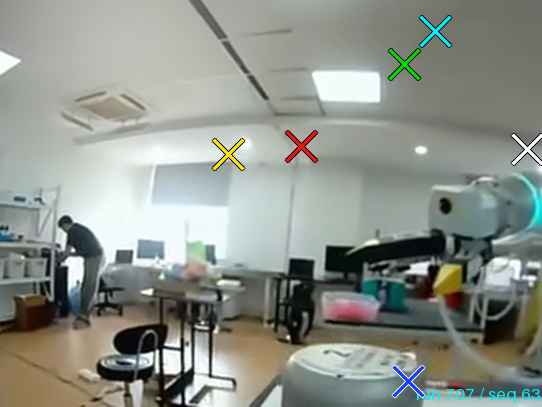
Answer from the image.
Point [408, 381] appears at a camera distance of nine centimetres.
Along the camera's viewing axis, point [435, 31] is two hundred seventeen centimetres out.
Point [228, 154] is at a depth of five hundred twelve centimetres.
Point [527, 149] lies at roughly three hundred forty-five centimetres from the camera.
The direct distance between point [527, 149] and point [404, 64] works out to two hundred ten centimetres.
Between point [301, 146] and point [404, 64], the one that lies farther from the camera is point [301, 146].
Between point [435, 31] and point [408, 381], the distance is two hundred sixty-nine centimetres.
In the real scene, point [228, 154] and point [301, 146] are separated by one hundred seven centimetres, point to point.
